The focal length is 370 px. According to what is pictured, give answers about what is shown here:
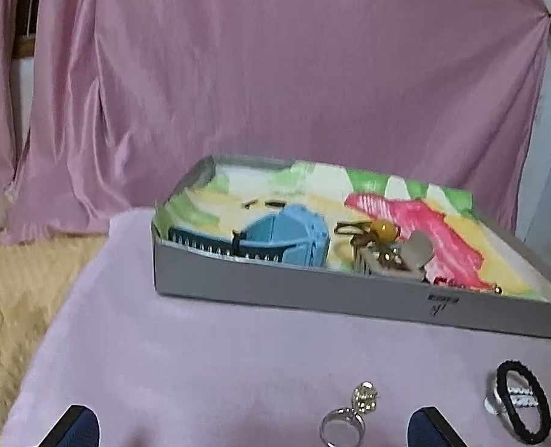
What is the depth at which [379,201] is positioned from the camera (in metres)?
0.43

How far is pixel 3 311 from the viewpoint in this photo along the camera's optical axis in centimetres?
53.4

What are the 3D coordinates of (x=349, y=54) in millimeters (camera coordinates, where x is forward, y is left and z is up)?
(964, -208, 484)

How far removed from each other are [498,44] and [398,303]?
1175mm

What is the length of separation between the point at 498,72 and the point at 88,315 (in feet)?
4.18

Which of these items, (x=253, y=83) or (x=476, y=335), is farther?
(x=253, y=83)

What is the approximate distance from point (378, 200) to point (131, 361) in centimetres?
34.0

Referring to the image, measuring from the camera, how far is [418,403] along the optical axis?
0.17 metres

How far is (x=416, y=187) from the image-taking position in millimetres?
447

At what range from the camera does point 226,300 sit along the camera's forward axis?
220mm

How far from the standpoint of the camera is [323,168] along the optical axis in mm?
439

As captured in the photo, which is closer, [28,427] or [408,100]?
[28,427]

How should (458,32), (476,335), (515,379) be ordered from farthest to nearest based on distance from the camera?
1. (458,32)
2. (476,335)
3. (515,379)

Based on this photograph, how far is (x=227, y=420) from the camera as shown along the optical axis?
0.14 metres

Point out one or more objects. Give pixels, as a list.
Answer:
- ring (342, 429)

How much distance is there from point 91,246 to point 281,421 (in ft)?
2.14

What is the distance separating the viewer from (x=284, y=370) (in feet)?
0.57

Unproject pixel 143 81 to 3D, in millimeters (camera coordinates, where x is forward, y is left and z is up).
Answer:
(874, 325, 380)
